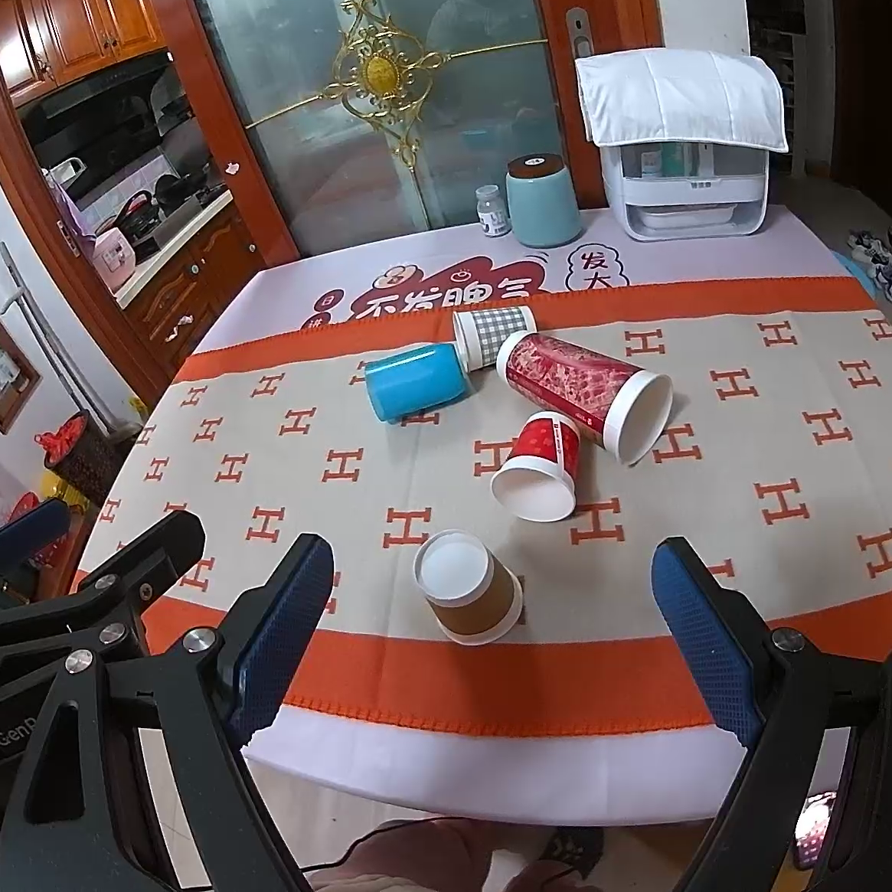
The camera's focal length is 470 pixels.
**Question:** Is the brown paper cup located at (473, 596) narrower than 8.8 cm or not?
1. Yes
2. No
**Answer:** 1.

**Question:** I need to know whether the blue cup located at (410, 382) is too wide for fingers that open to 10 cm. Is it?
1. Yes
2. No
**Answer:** 2.

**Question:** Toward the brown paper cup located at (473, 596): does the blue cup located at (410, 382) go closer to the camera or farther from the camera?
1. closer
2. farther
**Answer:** 1.

